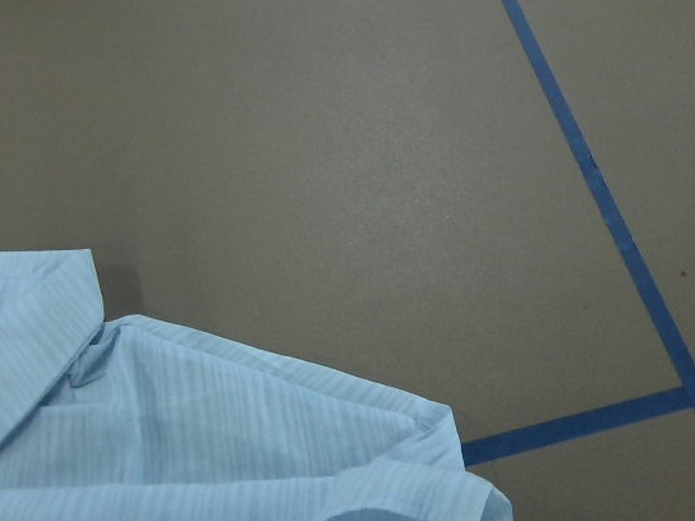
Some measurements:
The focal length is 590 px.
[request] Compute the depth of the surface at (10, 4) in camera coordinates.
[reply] 0.392 m.
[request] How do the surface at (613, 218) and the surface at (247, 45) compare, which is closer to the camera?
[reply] The surface at (613, 218).
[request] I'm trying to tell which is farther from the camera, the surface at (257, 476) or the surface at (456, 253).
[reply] The surface at (456, 253).
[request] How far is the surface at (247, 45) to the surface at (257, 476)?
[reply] 0.256 m.
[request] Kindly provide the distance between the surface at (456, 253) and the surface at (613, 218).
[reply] 0.087 m.
